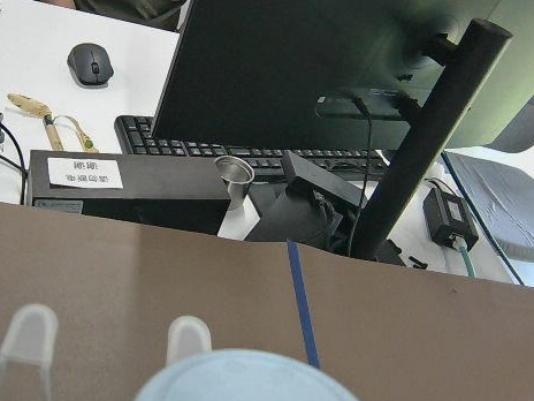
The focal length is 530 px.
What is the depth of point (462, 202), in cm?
81.8
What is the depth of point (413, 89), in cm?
61.1
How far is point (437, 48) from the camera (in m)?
0.546
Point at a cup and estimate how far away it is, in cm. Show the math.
Location: (235, 169)
Edge pixels: (231, 155), (243, 198)
Span in pixels = √((243 − 231)² + (198 − 155)²) = 45 px
Real span ≈ 6.3 cm
Depth = focal length × real span / span in pixels = 530 × 6.3 / 45 = 74.2 cm
